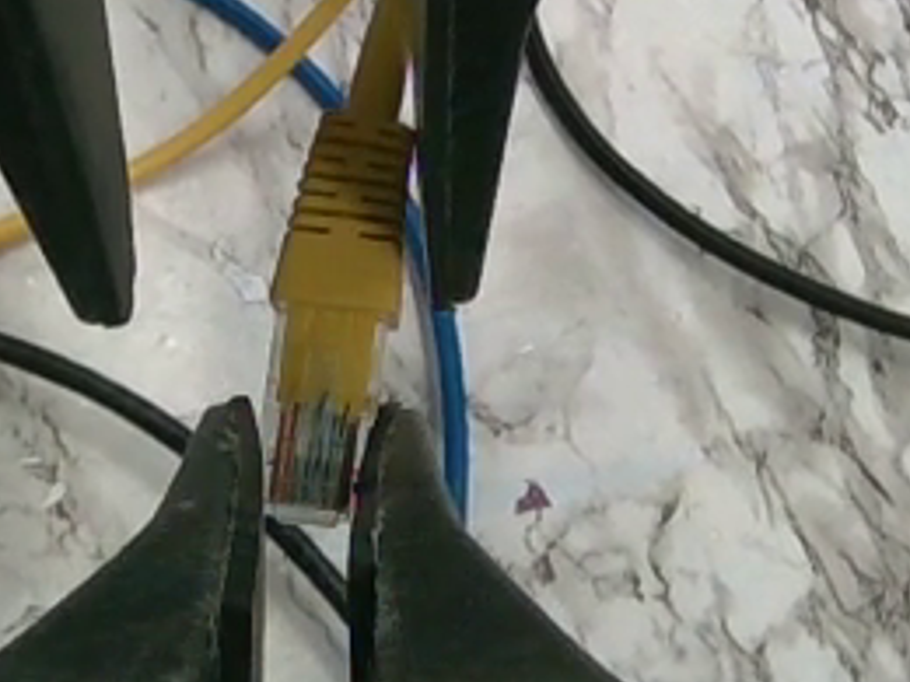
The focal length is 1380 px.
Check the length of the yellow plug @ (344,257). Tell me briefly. I make the yellow plug @ (344,257) about 4.3 centimetres.
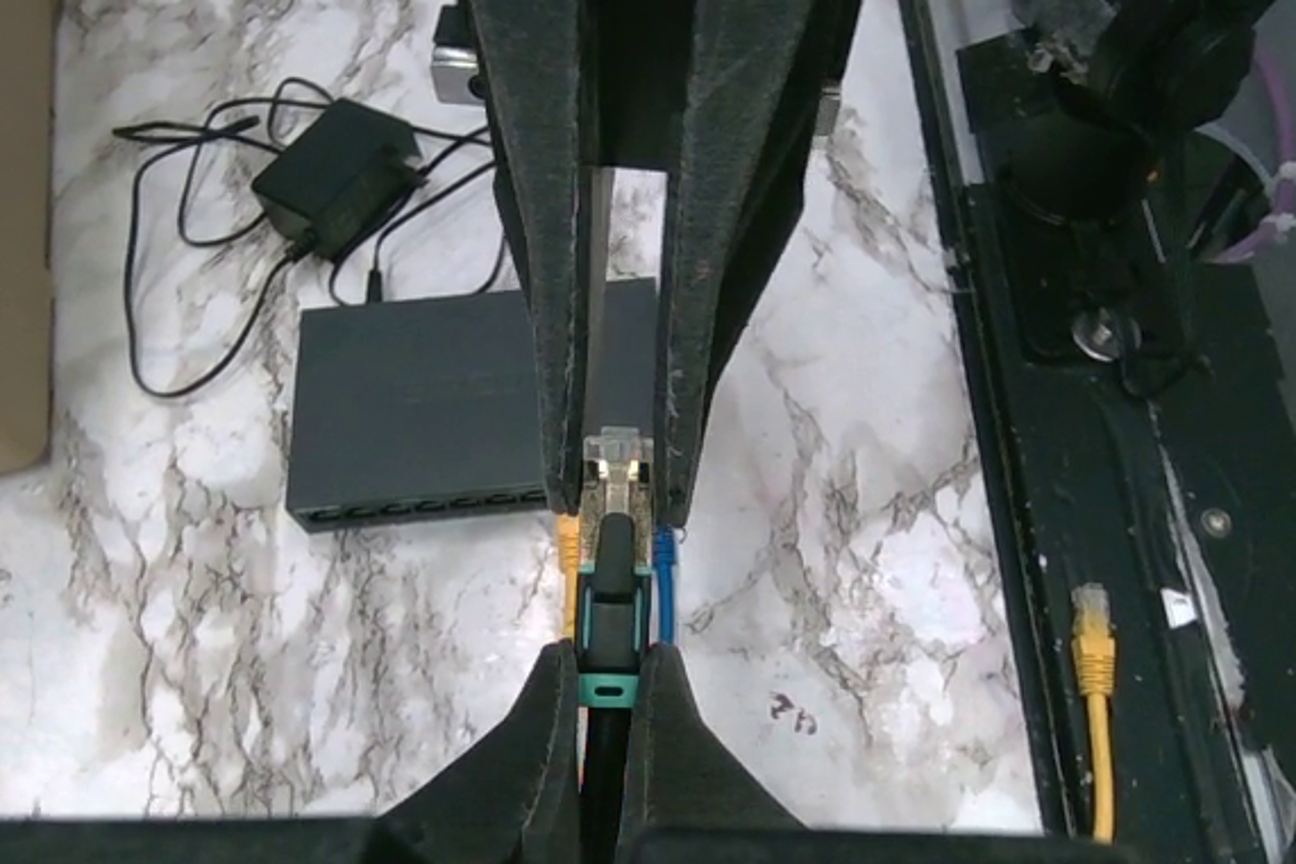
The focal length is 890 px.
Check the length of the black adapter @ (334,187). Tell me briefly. I make the black adapter @ (334,187) about 8.0 centimetres.
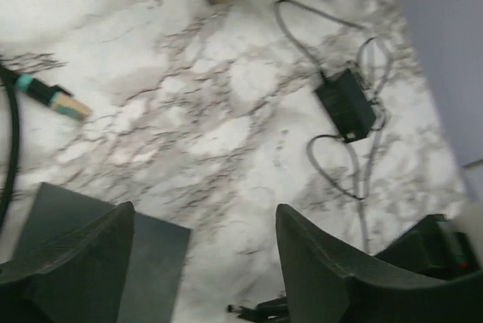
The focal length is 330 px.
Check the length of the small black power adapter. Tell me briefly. I make the small black power adapter about 7.5 centimetres.
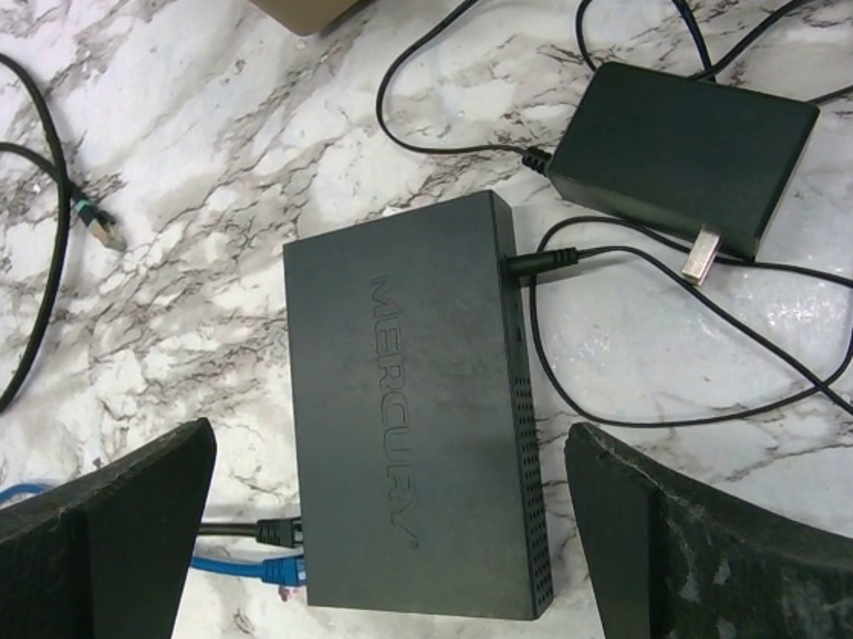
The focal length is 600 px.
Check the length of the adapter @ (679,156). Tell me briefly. I make the adapter @ (679,156) about 7.0 centimetres.
